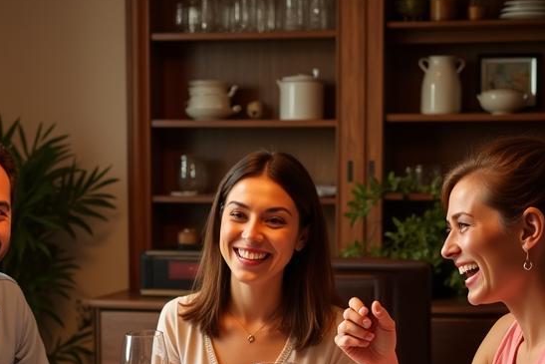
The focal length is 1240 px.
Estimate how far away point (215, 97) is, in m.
5.273
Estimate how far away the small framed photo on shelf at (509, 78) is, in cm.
510.2
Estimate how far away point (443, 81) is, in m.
5.031
